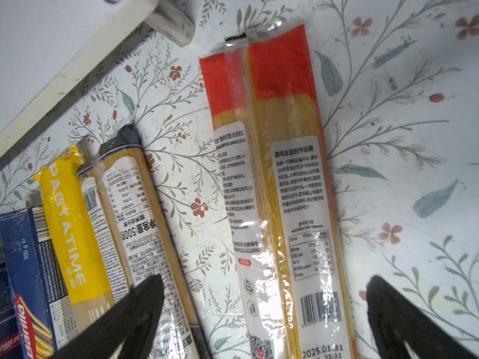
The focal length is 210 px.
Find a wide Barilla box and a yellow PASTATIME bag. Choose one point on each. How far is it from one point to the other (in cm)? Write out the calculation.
Wide Barilla box: at (47, 326), depth ≈ 24.1 cm
Yellow PASTATIME bag: at (64, 205), depth ≈ 22.6 cm
Difference in the image plane ≈ 13.9 cm
Depth difference = 24.1 - 22.6 = 1.5 cm
Distance = √(difference in the image plane² + depth difference²) = √(13.9² + 1.5²) = 14.0 cm
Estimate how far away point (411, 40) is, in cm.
14.0
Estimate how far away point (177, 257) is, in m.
0.21
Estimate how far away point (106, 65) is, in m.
0.23
